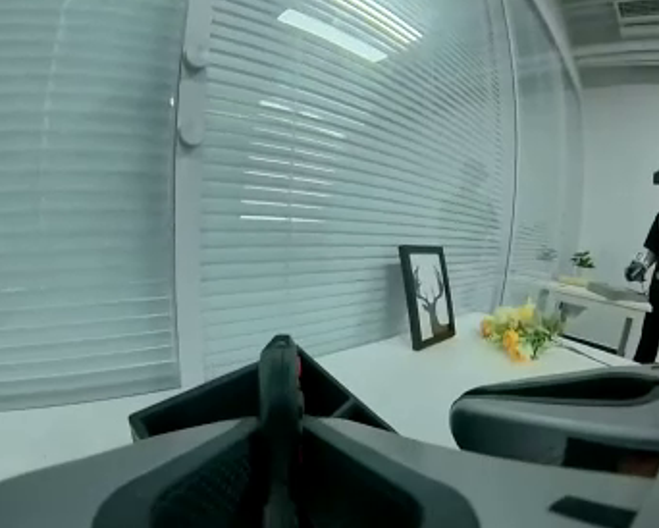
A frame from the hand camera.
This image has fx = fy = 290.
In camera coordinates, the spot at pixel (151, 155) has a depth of 28.8 cm.
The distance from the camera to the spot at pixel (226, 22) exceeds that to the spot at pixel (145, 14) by 6.5 cm.
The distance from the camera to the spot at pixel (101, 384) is 28.0 cm.
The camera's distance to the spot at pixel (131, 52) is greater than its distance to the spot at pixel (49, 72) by 5.5 cm.
